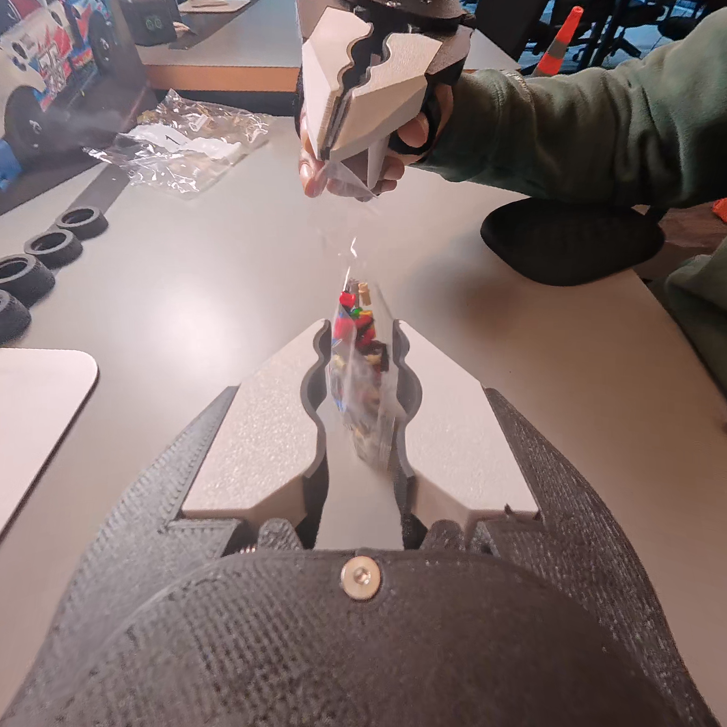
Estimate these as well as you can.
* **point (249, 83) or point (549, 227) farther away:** point (249, 83)
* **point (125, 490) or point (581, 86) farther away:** point (581, 86)
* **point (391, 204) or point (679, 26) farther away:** point (679, 26)
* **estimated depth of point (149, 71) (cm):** 50.4
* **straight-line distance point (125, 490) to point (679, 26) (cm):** 444.3
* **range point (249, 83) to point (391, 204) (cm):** 36.7
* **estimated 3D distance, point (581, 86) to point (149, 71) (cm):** 61.7
